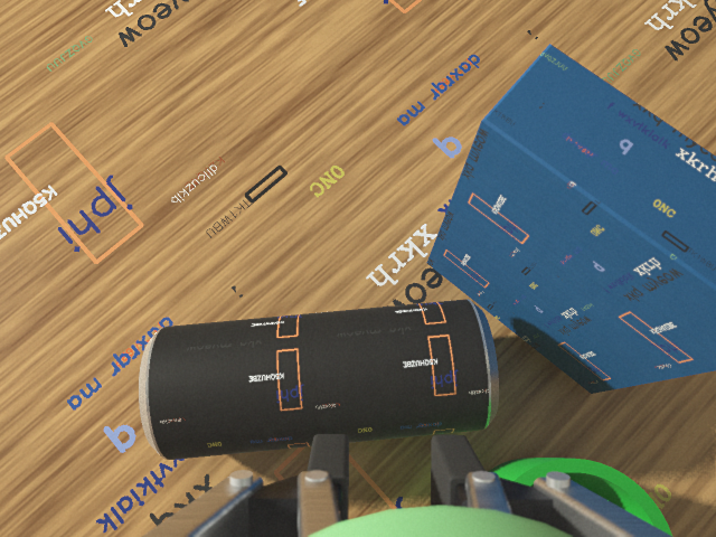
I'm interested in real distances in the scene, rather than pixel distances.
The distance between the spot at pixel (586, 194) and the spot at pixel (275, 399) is 5.1 inches.
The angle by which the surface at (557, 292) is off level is 90 degrees.
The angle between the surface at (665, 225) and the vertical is 90 degrees.
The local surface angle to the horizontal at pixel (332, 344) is 21 degrees.
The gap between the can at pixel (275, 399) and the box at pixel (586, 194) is 0.4 inches.
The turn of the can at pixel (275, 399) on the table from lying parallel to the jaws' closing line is 6 degrees.
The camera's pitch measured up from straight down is 16 degrees.
